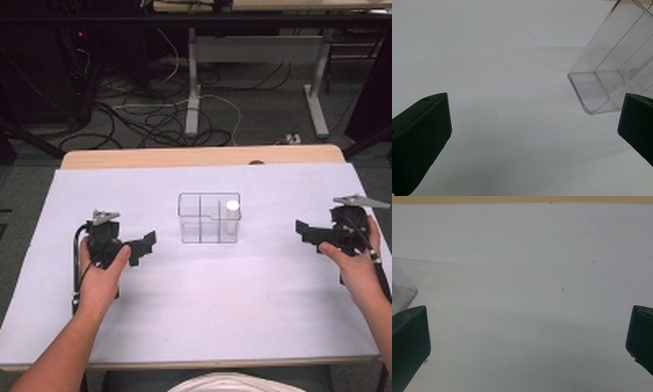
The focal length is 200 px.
The point at (529, 383) has a depth from the camera of 0.160 m.
The point at (498, 386) appears at a camera distance of 0.160 m.
Along the camera's viewing axis, the point at (632, 293) is 0.205 m out.
When the point at (566, 228) and the point at (585, 287) are compared by camera distance, the farther is the point at (566, 228).
Of the two, the point at (545, 215) and the point at (569, 250), the farther is the point at (545, 215).
The distance of the point at (569, 250) from the point at (566, 228) is about 0.042 m.
In the real scene, the point at (545, 215) and the point at (632, 293) are separated by 0.164 m, point to point.
